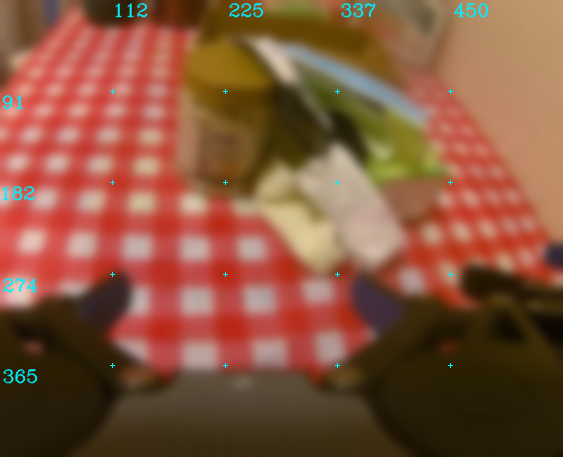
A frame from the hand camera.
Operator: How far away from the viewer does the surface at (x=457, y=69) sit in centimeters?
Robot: 64.9
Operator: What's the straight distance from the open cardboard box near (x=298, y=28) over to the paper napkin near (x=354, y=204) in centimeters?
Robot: 46.5
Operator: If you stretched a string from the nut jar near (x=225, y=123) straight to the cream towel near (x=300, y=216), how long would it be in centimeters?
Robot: 12.0
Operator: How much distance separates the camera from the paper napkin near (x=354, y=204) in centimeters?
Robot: 32.6
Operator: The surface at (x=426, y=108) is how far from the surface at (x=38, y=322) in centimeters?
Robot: 66.8
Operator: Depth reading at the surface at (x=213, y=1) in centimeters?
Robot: 73.3
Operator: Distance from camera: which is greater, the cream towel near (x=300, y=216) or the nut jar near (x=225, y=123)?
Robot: cream towel
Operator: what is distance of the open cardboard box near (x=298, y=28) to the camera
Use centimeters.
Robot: 61.1
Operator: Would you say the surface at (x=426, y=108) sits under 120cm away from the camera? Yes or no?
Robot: Yes.
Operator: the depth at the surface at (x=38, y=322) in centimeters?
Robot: 7.8
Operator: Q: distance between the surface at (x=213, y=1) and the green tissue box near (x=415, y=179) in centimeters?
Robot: 71.6
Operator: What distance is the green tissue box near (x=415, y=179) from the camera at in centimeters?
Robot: 33.4
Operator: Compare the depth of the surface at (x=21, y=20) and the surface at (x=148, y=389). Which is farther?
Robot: surface at (x=21, y=20)
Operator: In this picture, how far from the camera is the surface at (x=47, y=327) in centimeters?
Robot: 7.5
